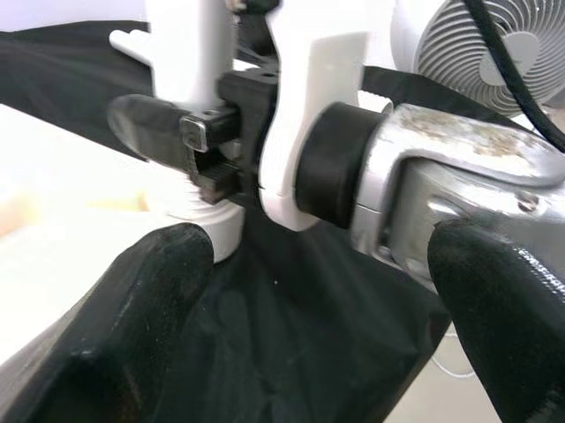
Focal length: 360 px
lens-to-pixel (288, 34) distance: 4.2 inches
more remote of pixel (117, 35) and pixel (261, 144): pixel (117, 35)
straight-line distance pixel (303, 143) to pixel (228, 197): 1.6 inches
pixel (184, 248) distance from viewpoint: 3.3 inches
pixel (228, 197) depth (from camera): 5.6 inches
larger camera distance pixel (285, 251) or pixel (303, 143): pixel (285, 251)
pixel (285, 251) to pixel (117, 35) straight line: 13.9 inches
